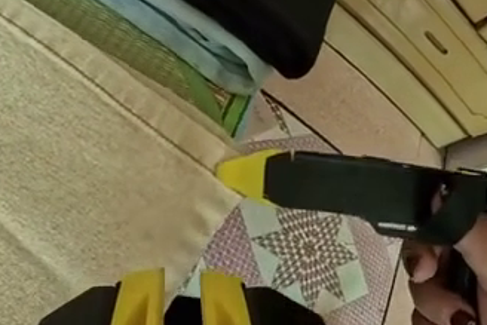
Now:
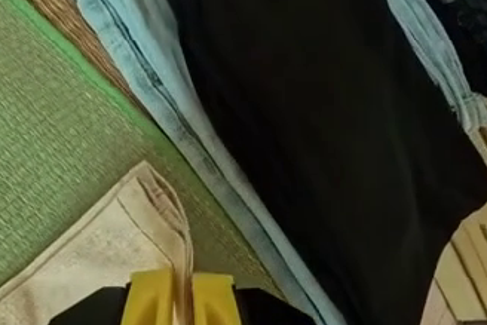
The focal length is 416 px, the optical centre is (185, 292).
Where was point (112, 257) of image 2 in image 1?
out of view
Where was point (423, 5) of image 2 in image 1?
out of view
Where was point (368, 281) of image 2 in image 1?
out of view
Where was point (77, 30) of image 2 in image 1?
out of view
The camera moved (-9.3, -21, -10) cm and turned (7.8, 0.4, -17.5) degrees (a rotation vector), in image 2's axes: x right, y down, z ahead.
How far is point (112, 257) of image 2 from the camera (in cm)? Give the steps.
Match in image 1: out of view, so can't triangulate
Depth: about 39.3 cm
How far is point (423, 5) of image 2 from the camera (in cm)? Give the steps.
Match in image 1: out of view, so can't triangulate
Depth: about 55.5 cm
